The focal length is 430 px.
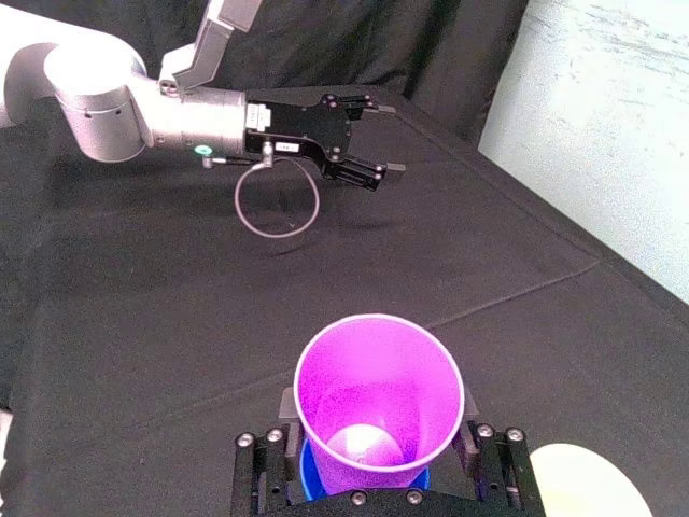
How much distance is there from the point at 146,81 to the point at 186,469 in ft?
0.971

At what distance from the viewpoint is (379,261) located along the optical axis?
452 mm

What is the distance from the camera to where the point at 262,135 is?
37.5 cm

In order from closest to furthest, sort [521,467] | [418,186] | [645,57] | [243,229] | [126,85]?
[521,467], [126,85], [243,229], [418,186], [645,57]

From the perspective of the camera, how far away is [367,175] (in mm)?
387

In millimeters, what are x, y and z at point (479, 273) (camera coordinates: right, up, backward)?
(141, -8, -456)

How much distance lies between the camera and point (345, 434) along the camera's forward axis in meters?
0.204

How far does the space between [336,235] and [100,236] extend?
0.245 metres

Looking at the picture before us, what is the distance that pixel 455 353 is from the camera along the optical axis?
14.58 inches

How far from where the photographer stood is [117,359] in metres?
0.328

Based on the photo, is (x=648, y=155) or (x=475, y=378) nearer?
(x=475, y=378)

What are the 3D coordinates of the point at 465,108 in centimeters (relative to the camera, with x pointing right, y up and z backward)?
(23.4, 31.4, -84.4)

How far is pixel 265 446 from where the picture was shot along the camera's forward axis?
0.149 meters

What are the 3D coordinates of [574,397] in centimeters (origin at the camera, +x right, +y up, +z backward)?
(18.7, -11.0, -34.9)

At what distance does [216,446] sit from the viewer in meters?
0.286

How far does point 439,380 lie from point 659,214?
29.12 inches

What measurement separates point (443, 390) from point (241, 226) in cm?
35.1

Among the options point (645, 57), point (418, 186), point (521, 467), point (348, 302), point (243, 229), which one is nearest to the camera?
point (521, 467)

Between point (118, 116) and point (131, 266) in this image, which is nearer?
point (118, 116)

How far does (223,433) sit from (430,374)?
18.6 cm

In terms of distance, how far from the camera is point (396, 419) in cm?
19.4

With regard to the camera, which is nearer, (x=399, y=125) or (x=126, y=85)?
(x=126, y=85)

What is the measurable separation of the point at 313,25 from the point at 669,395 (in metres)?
0.735
